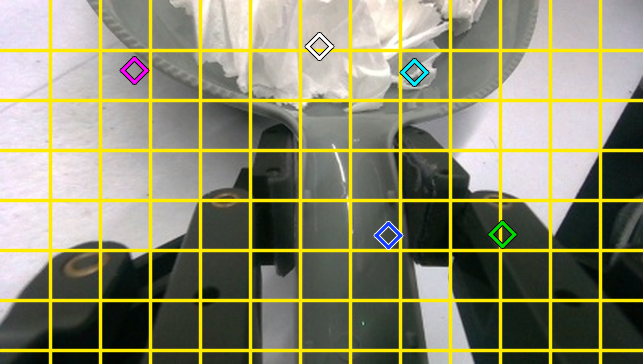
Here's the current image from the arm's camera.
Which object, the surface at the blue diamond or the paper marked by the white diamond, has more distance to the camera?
The paper marked by the white diamond

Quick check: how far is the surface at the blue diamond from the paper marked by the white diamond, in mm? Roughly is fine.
75 millimeters

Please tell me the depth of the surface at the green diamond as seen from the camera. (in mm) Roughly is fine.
66 millimeters

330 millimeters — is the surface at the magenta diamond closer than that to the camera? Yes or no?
Yes

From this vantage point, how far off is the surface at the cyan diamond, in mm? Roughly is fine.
128 millimeters

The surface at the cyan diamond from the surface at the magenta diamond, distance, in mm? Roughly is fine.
113 millimeters

